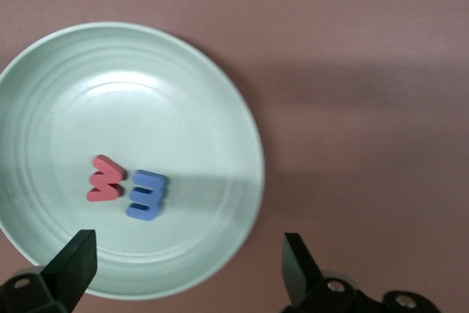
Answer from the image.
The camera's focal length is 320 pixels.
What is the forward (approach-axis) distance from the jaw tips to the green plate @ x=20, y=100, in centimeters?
6.5 centimeters.
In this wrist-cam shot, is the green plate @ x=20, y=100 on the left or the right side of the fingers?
Left.
